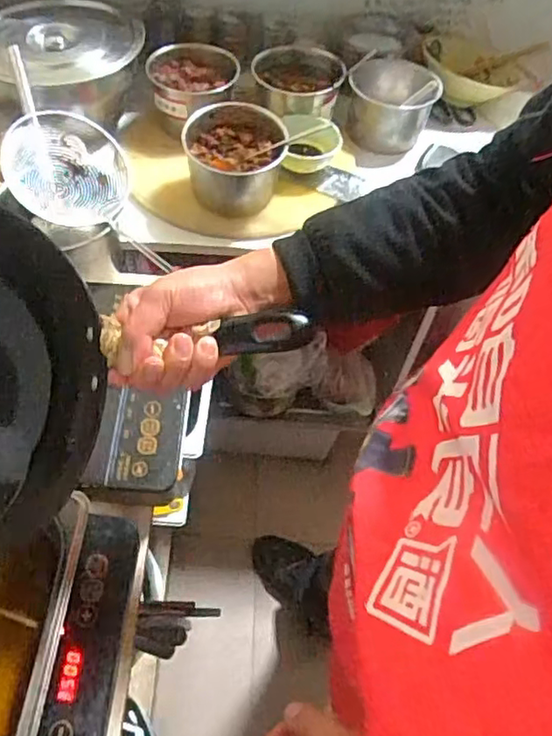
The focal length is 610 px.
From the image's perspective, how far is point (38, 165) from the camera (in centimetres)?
77.3

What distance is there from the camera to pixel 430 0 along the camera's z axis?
112.2 cm

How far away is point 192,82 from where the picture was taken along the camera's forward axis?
3.276 ft

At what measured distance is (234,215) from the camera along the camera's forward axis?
3.077 ft

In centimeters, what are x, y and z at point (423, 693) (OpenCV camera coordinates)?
(6.2, 13.9, 28.6)

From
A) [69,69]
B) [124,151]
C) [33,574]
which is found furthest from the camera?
[124,151]

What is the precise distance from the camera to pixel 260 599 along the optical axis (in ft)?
4.252

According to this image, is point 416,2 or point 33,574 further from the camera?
point 416,2

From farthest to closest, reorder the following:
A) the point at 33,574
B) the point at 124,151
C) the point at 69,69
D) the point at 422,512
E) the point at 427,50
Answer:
the point at 427,50, the point at 124,151, the point at 69,69, the point at 33,574, the point at 422,512

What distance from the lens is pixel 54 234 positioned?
74.6 cm

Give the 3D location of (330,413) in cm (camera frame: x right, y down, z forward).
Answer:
(10.3, 8.5, 125.3)

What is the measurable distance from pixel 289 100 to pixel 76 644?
2.641 ft

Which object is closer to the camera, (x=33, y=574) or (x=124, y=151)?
(x=33, y=574)

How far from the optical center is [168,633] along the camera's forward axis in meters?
0.700

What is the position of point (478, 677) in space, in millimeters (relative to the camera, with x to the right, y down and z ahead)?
(82, 126, 275)

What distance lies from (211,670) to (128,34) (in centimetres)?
117.1

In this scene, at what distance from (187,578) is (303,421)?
399mm

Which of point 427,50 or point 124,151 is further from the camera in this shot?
point 427,50

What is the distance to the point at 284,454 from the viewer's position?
148.5 cm

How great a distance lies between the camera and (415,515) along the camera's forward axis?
0.348 metres

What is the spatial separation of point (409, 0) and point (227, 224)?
57.9 cm

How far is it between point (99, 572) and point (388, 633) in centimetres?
35.8

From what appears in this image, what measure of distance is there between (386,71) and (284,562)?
0.975 m
